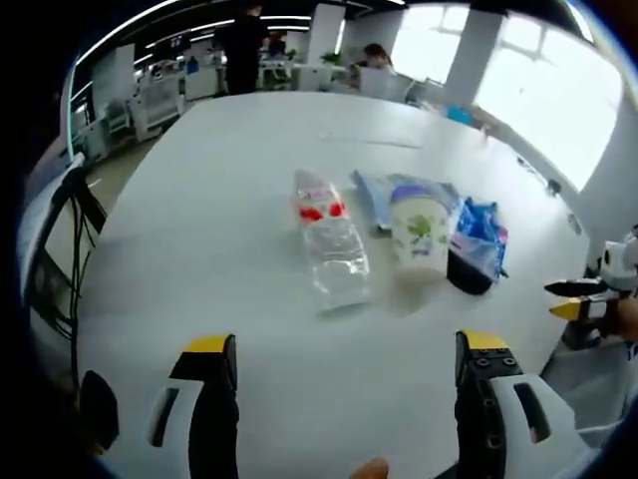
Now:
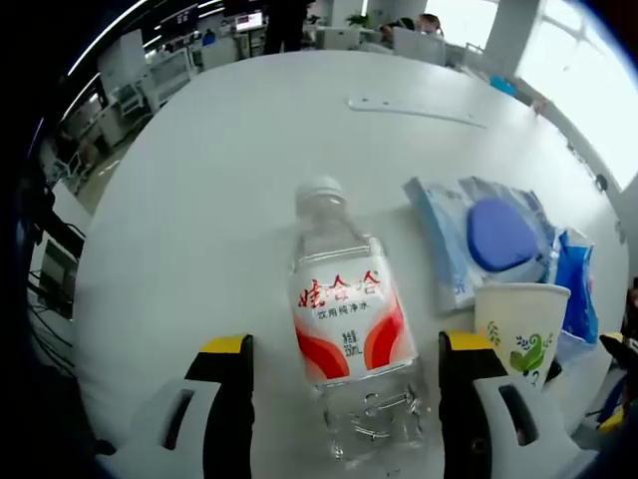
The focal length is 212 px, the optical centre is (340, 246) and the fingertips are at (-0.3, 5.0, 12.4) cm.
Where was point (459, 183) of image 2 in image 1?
[386, 177]
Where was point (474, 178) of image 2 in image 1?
[397, 174]
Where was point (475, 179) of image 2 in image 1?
[398, 174]
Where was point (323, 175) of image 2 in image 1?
[294, 175]
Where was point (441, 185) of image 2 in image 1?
[373, 176]
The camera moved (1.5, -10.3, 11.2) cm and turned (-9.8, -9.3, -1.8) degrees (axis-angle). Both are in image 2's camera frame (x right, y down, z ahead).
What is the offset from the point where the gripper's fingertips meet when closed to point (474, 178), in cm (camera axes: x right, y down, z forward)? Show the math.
Same point in image 1: (397, 174)
Lens distortion: too large to triangulate
Depth by eye ≈ 18.4 cm
Right of the camera ≈ 14.2 cm
Down from the camera ≈ -7.3 cm
Offset = (right, down, depth) − fingertips = (14.2, -7.3, 18.4) − (-0.3, 5.0, 12.4) = (14.5, -12.3, 6.0) cm
Is that point where the fingertips would close? no
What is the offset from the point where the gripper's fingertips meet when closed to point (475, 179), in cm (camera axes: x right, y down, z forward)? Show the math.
Same point in image 1: (398, 174)
Lens distortion: too large to triangulate
Depth by eye ≈ 18.4 cm
Right of the camera ≈ 14.4 cm
Down from the camera ≈ -7.2 cm
Offset = (right, down, depth) − fingertips = (14.4, -7.2, 18.4) − (-0.3, 5.0, 12.4) = (14.7, -12.2, 6.0) cm
Is that point where the fingertips would close? no
